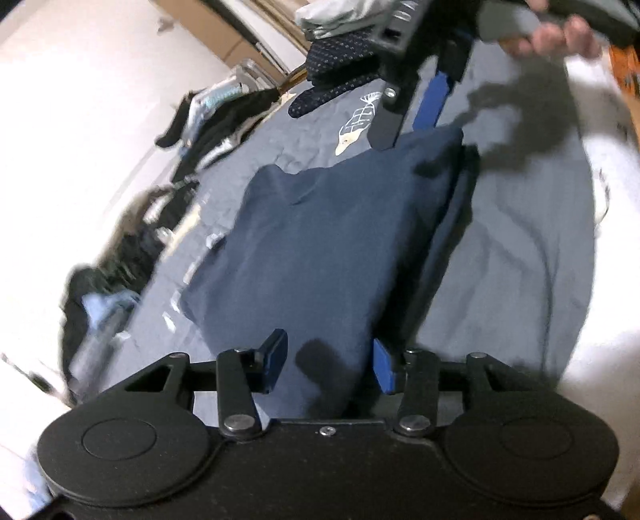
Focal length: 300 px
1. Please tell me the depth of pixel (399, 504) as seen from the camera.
3.6 cm
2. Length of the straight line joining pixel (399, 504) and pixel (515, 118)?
25.7 cm
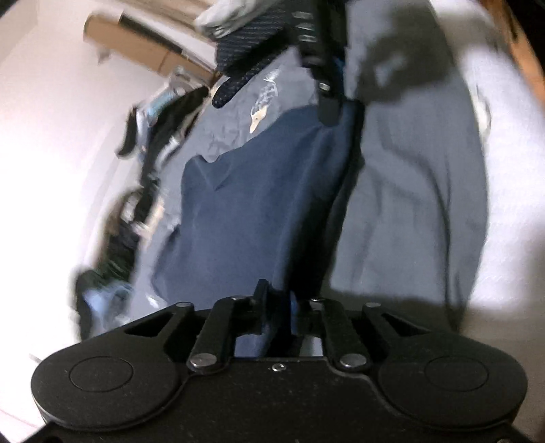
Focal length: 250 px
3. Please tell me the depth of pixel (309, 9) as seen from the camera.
9.3 cm
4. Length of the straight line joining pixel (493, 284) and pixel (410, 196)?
6.9 cm
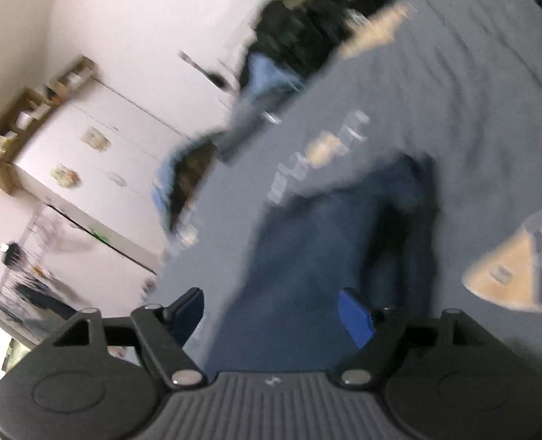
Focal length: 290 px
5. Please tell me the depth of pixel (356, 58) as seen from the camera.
52.1 cm
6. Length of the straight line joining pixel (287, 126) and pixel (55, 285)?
223.0 cm
